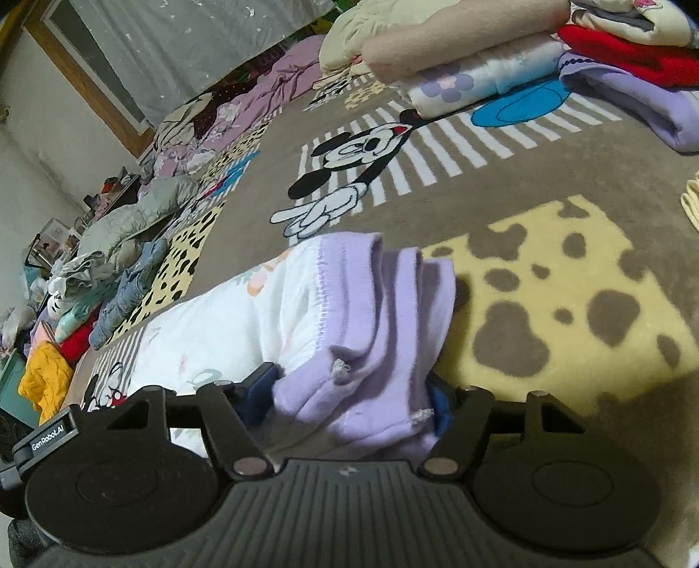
how much further is the spot at (300, 144) than the spot at (493, 180) from the cam
In mm, please. Just the number. 319
how much further is the spot at (213, 113) than the spot at (239, 234) from the cam
In mm, please. Just the number. 794
how much further is the spot at (129, 255) than the spot at (514, 39) from the cam
In mm, please. Just the number. 532
How far away from the viewer does the spot at (608, 285) sit (mm)? Just the number. 122
